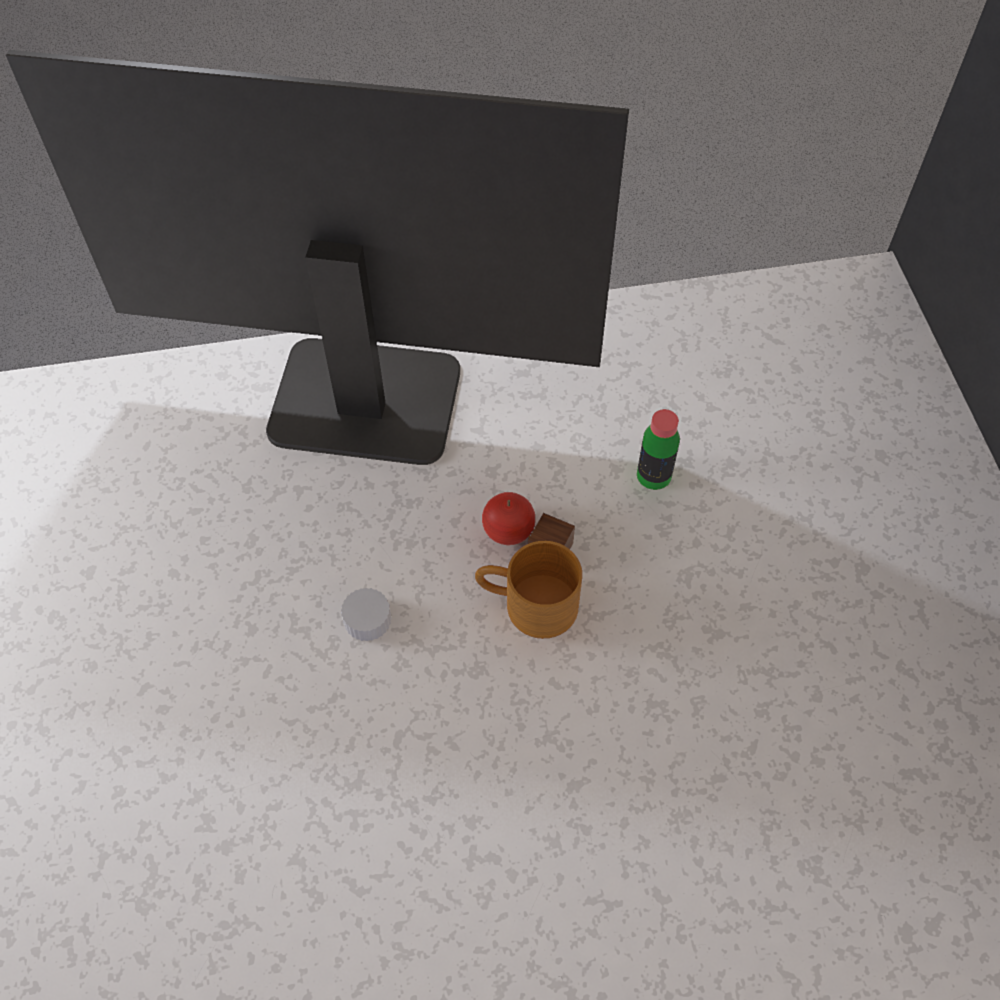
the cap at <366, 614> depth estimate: 1.24 m
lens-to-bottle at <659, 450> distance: 1.29 m
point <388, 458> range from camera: 1.37 m
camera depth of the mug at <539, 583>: 1.28 m
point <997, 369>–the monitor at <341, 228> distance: 0.77 m
